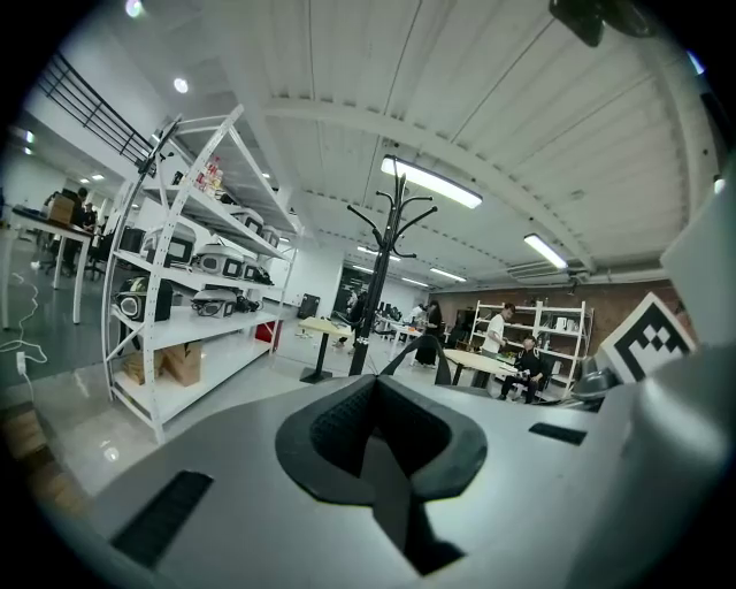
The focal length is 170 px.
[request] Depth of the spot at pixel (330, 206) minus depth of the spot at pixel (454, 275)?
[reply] -1.33 meters
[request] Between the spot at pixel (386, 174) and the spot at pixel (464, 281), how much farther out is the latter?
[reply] 2.69 meters
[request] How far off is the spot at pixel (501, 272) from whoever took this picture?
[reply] 3.73 meters
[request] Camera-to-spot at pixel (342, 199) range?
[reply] 3.01 meters
